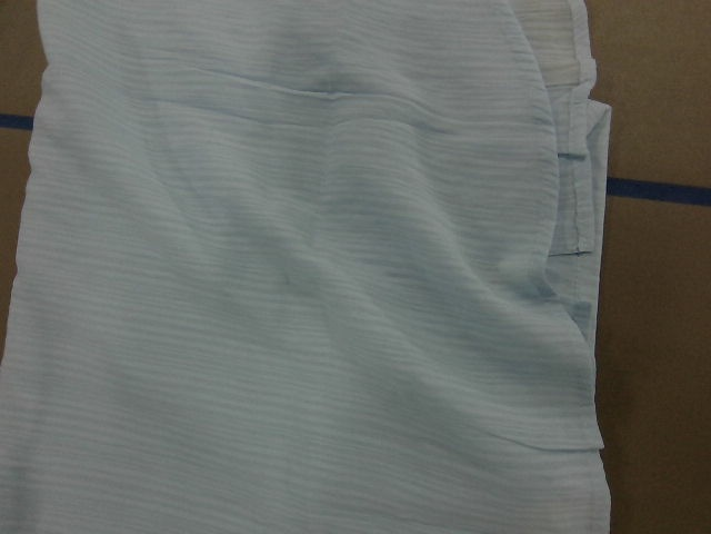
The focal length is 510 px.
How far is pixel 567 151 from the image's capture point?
0.28 metres

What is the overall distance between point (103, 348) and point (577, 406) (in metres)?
0.28

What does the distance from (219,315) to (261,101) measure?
135mm

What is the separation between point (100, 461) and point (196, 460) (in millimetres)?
64

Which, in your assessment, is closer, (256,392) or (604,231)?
(604,231)

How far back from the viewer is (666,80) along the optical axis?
0.914 ft

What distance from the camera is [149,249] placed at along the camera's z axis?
322 mm

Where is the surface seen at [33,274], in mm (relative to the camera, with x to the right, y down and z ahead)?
(-210, 6, 333)

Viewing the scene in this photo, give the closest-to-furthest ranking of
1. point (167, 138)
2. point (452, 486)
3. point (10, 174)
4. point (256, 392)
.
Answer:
point (452, 486) < point (256, 392) < point (167, 138) < point (10, 174)

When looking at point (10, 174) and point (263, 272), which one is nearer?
point (263, 272)

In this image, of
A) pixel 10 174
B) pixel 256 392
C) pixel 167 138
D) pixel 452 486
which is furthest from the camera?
pixel 10 174

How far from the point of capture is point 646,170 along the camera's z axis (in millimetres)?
275

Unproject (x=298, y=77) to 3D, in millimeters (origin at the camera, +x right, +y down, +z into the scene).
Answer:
(-36, -117, 320)

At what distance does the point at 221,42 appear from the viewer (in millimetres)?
331

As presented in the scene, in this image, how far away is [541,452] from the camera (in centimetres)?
26.8

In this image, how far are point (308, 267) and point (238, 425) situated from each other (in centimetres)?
10.0

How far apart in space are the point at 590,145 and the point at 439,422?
172 mm

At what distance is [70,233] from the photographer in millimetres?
332

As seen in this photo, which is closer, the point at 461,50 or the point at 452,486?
the point at 452,486

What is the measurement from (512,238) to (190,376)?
0.20 metres

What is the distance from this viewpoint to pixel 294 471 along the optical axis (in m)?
0.29

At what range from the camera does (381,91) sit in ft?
1.01

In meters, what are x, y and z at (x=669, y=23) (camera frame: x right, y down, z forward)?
(0.172, -0.133, 0.282)
